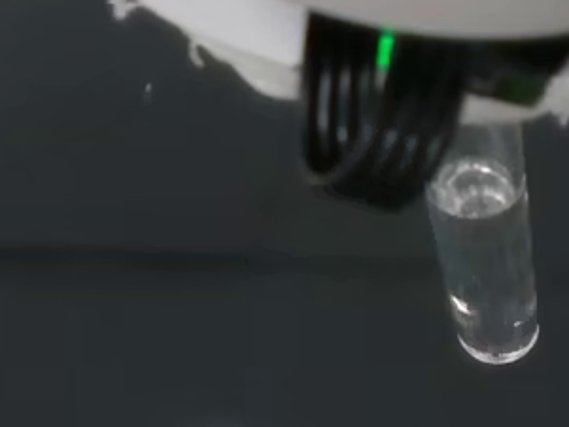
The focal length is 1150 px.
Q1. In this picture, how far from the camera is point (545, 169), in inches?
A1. 18.6

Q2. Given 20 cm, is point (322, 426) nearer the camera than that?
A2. No.

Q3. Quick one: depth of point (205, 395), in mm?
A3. 401

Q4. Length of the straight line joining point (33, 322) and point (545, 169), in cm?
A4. 21.3

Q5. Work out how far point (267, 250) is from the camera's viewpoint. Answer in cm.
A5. 45.6

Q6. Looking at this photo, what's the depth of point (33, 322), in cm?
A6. 44.1

